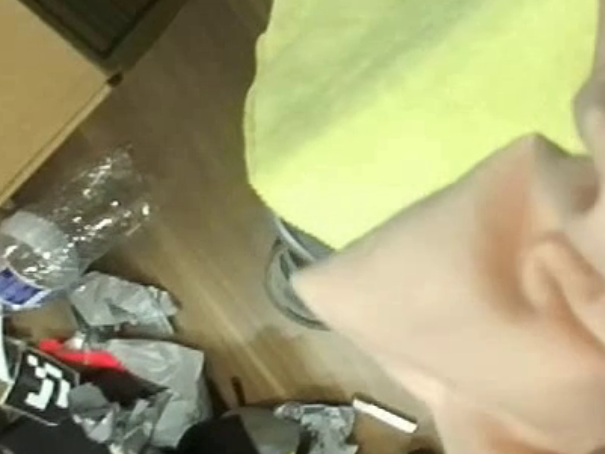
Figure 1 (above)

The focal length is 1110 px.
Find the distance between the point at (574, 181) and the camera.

0.158 metres

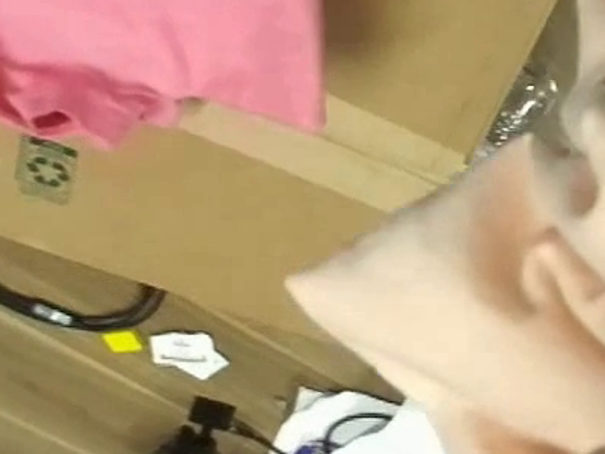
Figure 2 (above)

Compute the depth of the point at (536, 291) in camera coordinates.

0.161 metres

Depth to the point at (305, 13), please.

0.541 metres

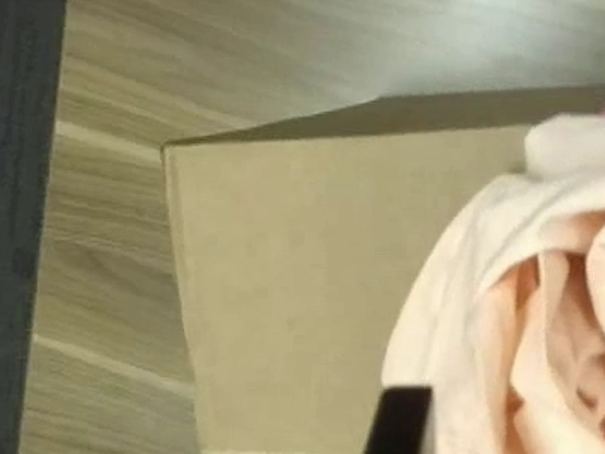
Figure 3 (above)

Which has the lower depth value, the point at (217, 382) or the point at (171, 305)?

the point at (217, 382)

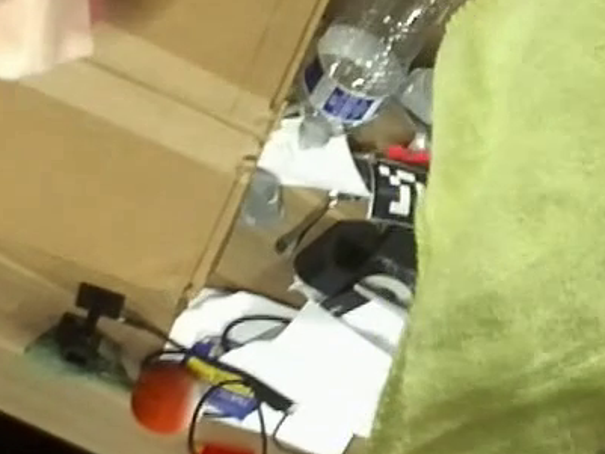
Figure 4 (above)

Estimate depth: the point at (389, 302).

1.039 metres

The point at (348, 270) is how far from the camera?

1.032 metres

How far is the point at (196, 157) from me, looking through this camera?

0.585 metres

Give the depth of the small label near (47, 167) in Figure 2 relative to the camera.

0.725 metres

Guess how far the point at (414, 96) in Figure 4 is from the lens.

0.847 metres

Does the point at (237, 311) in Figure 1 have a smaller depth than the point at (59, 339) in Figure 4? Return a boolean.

true

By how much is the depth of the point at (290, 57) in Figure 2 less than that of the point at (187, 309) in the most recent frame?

0.653 metres

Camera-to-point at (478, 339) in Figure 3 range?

0.352 metres

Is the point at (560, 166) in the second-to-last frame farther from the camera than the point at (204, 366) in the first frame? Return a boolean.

false

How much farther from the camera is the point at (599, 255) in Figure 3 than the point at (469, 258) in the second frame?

0.169 metres

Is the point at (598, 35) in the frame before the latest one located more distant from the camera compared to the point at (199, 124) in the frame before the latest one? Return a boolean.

false

